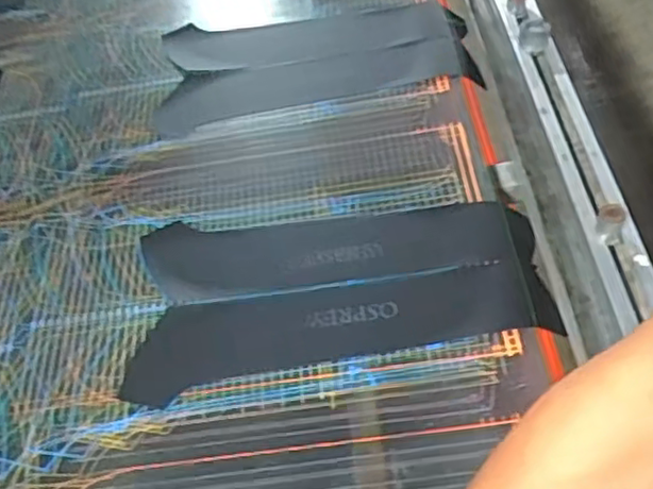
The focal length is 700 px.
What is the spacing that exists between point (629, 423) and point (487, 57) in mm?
701

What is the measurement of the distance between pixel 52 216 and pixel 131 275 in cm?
17.1

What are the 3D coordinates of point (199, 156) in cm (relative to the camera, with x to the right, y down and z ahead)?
(-17.0, -11.7, 94.1)

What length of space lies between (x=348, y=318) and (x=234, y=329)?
12.3 centimetres

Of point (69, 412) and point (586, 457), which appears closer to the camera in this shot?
point (586, 457)

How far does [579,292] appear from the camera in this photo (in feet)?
2.35

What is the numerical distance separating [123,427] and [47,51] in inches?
29.48

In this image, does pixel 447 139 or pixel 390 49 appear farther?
pixel 390 49

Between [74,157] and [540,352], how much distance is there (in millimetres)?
680

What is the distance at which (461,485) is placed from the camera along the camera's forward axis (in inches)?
24.40

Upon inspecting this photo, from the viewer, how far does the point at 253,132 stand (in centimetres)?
95.0

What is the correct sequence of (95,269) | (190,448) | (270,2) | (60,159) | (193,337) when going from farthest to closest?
(270,2) > (60,159) > (95,269) > (193,337) > (190,448)

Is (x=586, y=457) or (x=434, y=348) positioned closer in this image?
(x=586, y=457)

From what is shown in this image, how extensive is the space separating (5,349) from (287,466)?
367mm

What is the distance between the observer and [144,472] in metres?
0.68

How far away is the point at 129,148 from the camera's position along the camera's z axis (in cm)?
98.3

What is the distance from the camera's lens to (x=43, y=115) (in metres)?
1.07

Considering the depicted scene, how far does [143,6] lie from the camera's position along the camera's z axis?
1231 mm

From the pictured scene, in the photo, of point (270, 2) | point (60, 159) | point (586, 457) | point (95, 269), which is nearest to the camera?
point (586, 457)

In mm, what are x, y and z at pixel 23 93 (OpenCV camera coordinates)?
(-475, -238, 1111)

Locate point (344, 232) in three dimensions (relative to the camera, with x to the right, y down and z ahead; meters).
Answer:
(0.020, -0.014, 0.808)

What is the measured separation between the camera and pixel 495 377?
26.61 inches

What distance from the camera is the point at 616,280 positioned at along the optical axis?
710mm
